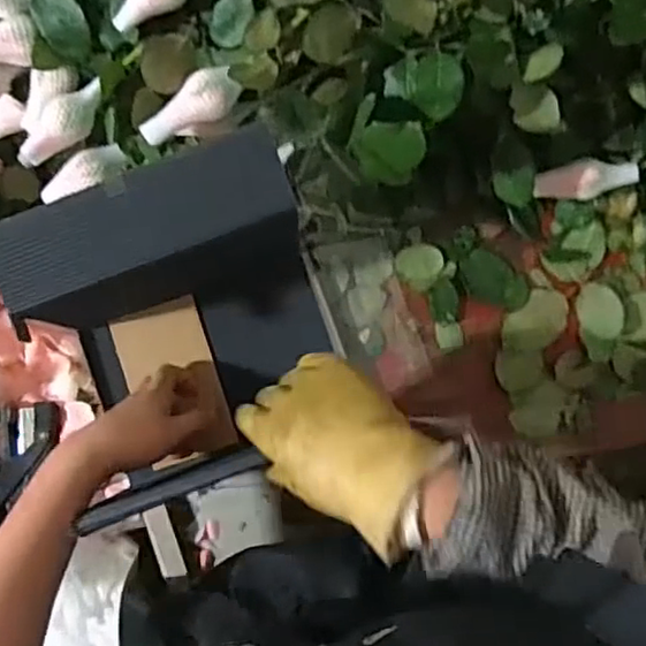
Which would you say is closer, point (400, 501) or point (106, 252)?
point (400, 501)

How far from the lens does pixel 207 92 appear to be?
0.517m

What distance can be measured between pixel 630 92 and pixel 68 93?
0.458 metres

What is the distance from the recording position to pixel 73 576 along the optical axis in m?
1.177

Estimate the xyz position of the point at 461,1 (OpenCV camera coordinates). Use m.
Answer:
(0.099, -0.233, 0.553)

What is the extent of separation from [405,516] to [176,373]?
28.1 centimetres

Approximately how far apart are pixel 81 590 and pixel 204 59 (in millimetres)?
942

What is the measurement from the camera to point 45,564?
48.2cm

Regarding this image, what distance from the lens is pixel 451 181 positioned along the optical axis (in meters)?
0.687

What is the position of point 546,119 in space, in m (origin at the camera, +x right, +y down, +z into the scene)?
(0.174, -0.159, 0.594)

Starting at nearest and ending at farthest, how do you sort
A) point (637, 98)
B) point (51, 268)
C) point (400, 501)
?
point (400, 501) → point (51, 268) → point (637, 98)

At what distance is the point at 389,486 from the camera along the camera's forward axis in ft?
1.384

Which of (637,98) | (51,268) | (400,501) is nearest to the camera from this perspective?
(400,501)

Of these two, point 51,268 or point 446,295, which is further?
point 446,295

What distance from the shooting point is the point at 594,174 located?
2.113ft

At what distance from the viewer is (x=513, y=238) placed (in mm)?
689

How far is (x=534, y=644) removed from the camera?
283 mm

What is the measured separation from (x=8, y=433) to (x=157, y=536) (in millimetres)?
166

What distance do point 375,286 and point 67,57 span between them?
32.2cm

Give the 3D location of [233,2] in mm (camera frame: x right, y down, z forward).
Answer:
(-65, -224, 524)

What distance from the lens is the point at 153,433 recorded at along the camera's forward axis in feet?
1.830

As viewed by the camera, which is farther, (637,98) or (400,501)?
(637,98)

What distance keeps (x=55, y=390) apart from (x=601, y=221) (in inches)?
20.61
